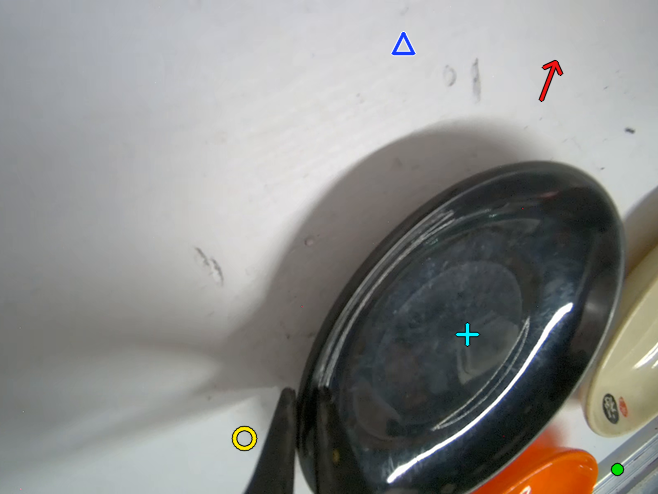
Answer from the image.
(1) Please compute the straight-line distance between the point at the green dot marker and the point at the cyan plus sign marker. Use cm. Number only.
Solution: 33.8
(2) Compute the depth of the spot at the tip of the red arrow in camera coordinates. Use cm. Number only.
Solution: 9.8
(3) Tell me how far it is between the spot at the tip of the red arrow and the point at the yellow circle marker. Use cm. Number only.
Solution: 16.5
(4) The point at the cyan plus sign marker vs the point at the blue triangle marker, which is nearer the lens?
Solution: point at the blue triangle marker
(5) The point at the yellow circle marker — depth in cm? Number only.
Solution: 10.4
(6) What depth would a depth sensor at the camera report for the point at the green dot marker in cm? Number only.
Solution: 30.7
